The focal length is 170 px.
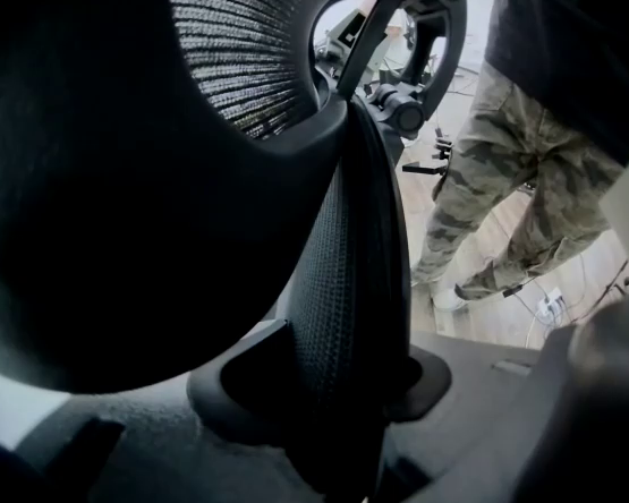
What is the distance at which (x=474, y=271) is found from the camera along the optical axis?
2.472 ft

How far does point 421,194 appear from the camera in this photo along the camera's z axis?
109.7 centimetres

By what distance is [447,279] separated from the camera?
799mm

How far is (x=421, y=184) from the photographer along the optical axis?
1139 mm

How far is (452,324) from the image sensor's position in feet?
2.254

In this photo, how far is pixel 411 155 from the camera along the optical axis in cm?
127.3
